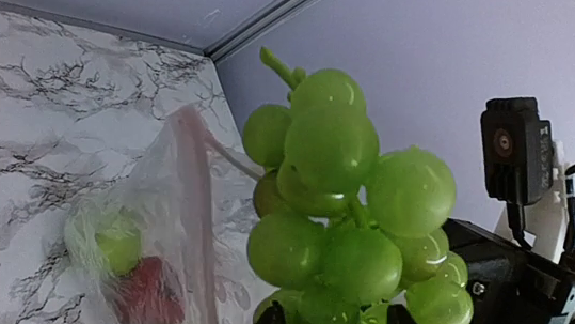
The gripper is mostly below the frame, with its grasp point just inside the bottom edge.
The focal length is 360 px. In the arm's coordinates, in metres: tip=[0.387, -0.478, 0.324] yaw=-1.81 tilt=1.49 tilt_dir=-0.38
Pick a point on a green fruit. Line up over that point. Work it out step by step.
Green fruit: pixel (412, 185)
Spot straight below the gripper: (335, 320)
Offset right in the picture ≈ -0.021 m (measured in the arm's xy plane; from this camera angle, the point appears right of the landing spot)
Offset up in the picture ≈ 0.017 m
Picture right, in the arm's axes = (cos(yaw), sin(yaw)) = (cos(-1.81), sin(-1.81)) = (-0.237, -0.972)
Picture up, in the arm's axes = (-sin(yaw), cos(yaw)) = (0.972, -0.237)
Move = offset right · picture right + offset up · picture up = -0.021 · (-0.237, -0.972) + 0.017 · (0.972, -0.237) = (0.022, 0.016) m
Goal = tip + move = (0.387, -0.478) + (0.022, 0.016) = (0.409, -0.462) m
Length of the move = √(0.022² + 0.016²) = 0.027 m
Already lined up (within 0.02 m)? 0.027 ≥ 0.02, so no
